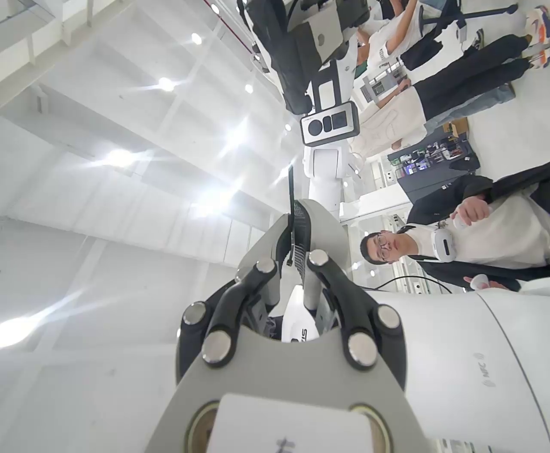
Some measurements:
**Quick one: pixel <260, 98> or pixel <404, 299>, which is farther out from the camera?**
Pixel <260, 98> sits farther back.

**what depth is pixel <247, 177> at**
Looks like 5.85 m.

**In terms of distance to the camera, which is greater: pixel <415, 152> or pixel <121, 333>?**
Pixel <415, 152> sits farther back.

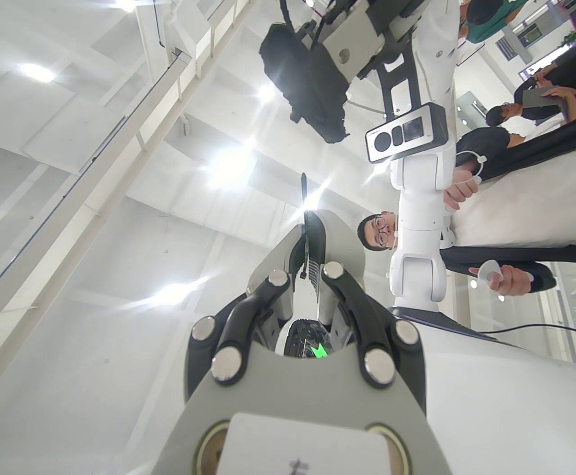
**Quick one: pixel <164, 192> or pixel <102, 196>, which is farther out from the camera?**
Pixel <164, 192> sits farther back.

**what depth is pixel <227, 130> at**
Looks like 5.10 m.

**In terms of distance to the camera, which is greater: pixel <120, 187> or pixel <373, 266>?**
Pixel <373, 266> sits farther back.

